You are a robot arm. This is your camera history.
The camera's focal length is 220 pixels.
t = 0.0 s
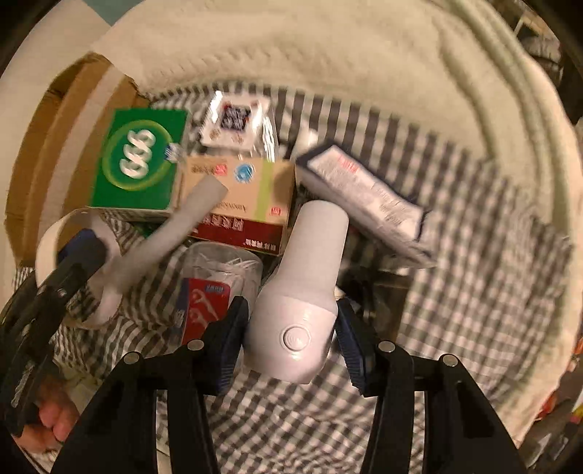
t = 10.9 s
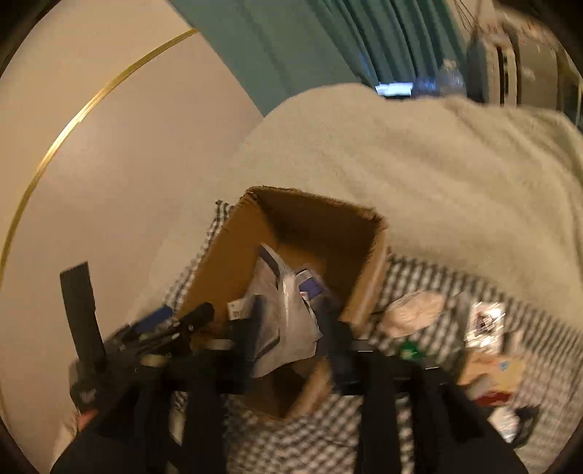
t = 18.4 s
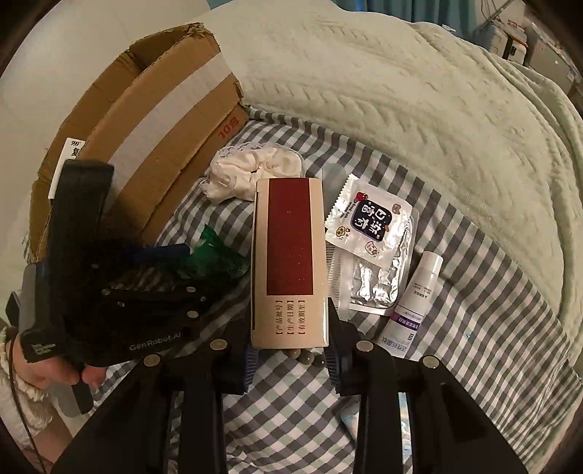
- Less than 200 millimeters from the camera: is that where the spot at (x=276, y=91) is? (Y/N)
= N
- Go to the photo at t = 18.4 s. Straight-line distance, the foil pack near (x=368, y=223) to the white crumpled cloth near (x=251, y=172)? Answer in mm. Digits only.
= 111
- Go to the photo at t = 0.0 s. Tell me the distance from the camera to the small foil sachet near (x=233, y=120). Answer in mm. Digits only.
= 199
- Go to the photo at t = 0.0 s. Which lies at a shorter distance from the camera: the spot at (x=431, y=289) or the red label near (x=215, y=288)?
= red label near (x=215, y=288)
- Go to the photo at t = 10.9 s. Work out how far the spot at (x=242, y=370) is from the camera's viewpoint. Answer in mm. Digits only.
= 73
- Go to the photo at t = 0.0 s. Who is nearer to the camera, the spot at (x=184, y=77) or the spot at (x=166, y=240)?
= spot at (x=166, y=240)
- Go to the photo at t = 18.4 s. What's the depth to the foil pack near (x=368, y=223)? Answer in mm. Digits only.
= 162
